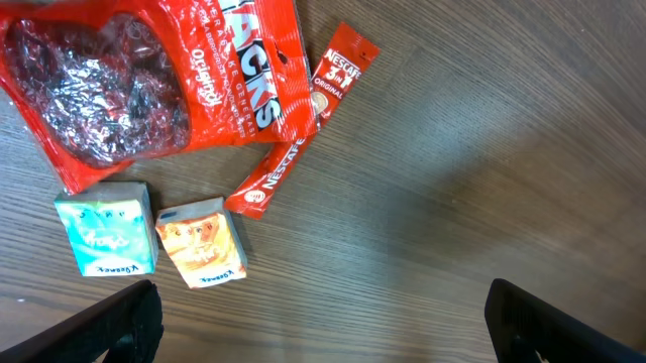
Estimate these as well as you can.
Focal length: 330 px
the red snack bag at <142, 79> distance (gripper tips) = 14.3 cm
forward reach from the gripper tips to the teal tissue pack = 11.5 cm
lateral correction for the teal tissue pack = Left
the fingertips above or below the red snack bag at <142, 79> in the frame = Below
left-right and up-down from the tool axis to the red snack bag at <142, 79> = Left 9.1 cm, then up 4.7 cm
